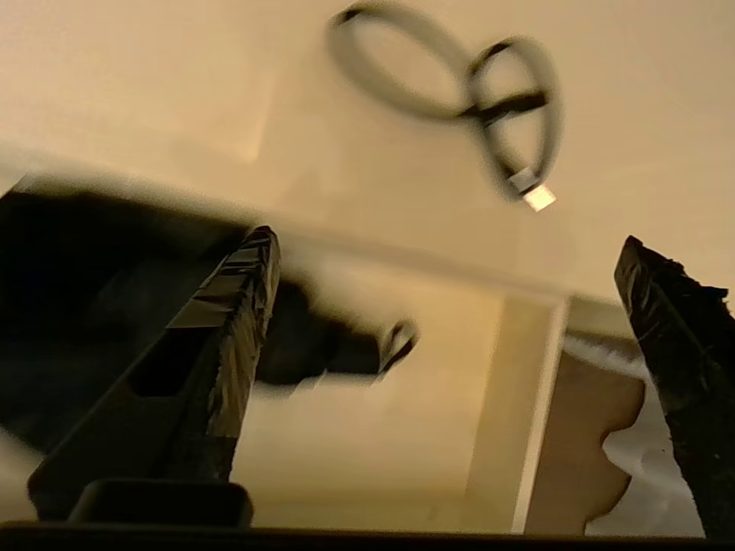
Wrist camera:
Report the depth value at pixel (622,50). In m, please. 0.309 metres.
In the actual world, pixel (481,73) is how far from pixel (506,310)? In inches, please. It comes to 8.4 inches.
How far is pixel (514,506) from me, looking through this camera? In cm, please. Around 36.9 centimetres.
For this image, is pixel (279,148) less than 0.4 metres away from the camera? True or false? True.
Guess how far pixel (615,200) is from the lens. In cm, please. Close to 30.9 centimetres.
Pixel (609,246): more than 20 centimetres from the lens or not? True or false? True.
